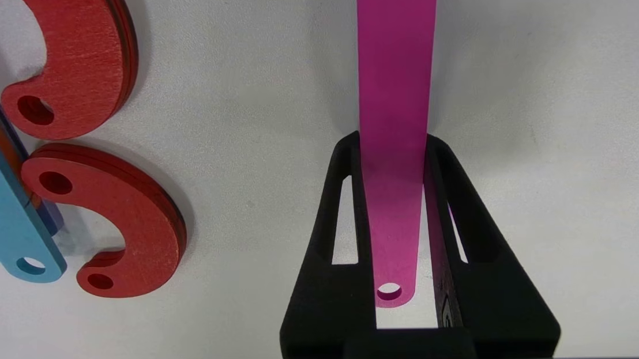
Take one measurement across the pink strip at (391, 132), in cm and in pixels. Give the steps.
True size ≈ 1.9 cm
Opposite edges: (360, 132), (427, 132)
Apparent size = 427 − 360 = 67 px
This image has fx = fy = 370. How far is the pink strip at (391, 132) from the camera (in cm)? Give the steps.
Distance from the camera = focal length × true size ÷ apparent size = 370 × 1.9 ÷ 67 = 10.5 cm
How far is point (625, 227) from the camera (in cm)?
15.2
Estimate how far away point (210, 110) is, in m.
0.12
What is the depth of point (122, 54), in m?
0.10
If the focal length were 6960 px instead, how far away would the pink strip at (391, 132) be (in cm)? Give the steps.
Distance from the camera = focal length × true size ÷ apparent size = 6960 × 1.9 ÷ 67 = 197.4 cm
